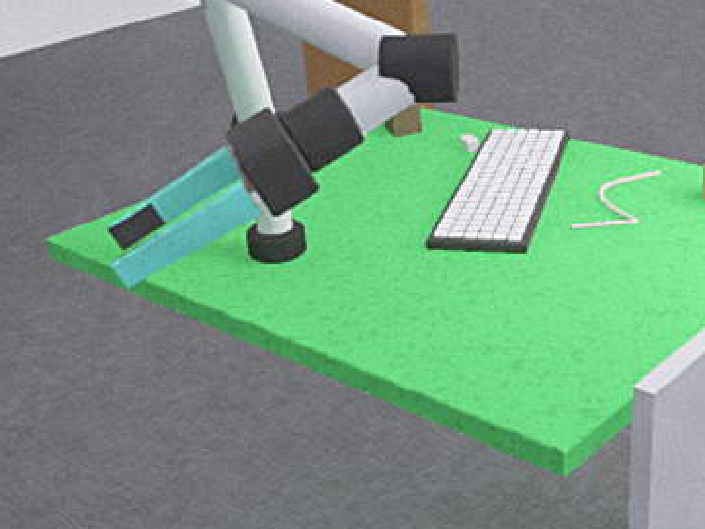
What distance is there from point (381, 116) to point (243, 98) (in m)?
0.402

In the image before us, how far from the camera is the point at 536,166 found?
1594mm

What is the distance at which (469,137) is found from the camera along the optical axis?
173.0 cm

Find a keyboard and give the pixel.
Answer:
(500, 194)

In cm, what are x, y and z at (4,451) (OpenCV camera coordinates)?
(-76.5, 41.5, 249.5)

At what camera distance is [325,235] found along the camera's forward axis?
1.477 meters

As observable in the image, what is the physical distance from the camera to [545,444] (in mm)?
1000

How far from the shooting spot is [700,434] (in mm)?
961

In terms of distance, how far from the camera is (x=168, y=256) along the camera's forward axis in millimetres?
904

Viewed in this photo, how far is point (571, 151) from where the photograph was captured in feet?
5.542

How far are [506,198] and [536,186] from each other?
2.19 inches

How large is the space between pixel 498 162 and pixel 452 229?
0.811ft

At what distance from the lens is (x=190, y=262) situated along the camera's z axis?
1.435m

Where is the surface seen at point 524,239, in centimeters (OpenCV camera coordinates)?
(21.5, -3.2, 137.7)
